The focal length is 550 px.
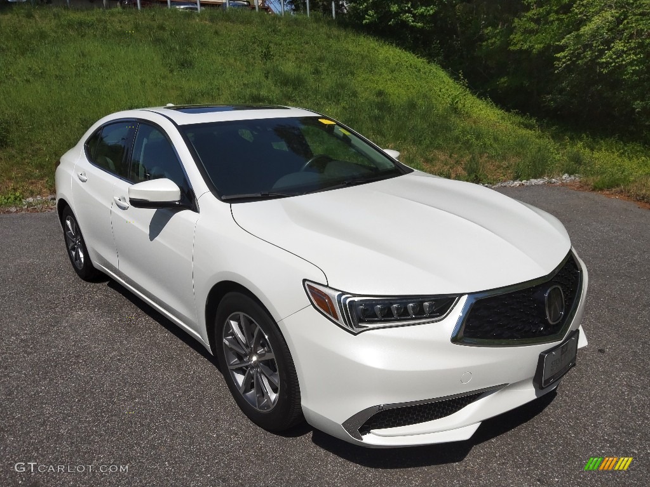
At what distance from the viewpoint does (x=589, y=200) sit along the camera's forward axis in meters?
8.30

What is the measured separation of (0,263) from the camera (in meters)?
5.65

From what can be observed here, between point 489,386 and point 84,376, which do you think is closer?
point 489,386

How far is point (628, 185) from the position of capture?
869 centimetres

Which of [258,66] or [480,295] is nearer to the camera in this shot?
[480,295]

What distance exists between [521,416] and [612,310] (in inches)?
71.1

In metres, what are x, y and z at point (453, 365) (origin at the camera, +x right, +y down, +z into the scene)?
(0.53, 0.50, 2.30)

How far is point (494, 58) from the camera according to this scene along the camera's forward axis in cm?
2158

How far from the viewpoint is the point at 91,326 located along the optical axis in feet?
13.7

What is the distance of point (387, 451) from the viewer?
2.72 m

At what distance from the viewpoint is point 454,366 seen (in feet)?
7.54

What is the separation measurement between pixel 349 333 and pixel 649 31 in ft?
49.5

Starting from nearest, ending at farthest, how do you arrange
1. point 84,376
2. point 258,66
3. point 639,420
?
point 639,420, point 84,376, point 258,66

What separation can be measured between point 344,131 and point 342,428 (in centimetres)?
265

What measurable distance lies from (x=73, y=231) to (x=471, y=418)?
396 cm

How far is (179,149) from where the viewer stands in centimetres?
346

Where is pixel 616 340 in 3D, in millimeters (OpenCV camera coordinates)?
(1992, 665, 3800)

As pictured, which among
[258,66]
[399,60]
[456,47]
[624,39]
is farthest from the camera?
[456,47]

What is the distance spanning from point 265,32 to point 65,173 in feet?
59.9

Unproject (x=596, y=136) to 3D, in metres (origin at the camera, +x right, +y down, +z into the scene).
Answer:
(7.89, -3.11, 16.14)

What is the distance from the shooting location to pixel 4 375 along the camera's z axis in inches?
137

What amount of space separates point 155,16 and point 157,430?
2219 cm

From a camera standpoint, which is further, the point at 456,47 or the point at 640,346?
the point at 456,47
